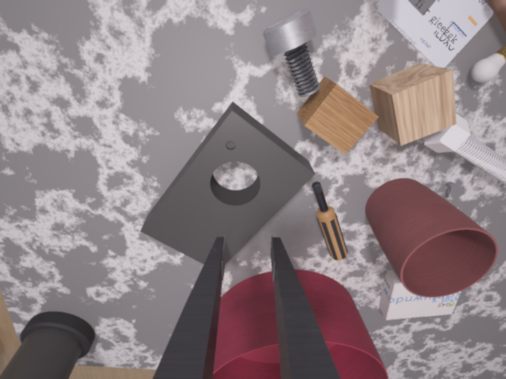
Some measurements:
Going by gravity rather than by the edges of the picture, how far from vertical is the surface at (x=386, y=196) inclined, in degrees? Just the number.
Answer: 5
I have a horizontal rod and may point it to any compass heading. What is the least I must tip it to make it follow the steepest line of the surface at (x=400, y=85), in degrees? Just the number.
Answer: 90
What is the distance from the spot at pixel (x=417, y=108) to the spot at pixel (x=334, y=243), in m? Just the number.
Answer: 0.164
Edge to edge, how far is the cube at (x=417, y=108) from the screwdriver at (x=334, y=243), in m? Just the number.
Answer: 0.075
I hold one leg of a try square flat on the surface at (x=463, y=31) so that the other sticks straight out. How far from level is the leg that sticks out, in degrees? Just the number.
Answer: 90
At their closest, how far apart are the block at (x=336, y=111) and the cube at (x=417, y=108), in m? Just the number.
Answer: 0.010
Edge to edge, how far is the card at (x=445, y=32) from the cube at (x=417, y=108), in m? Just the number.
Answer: 0.006
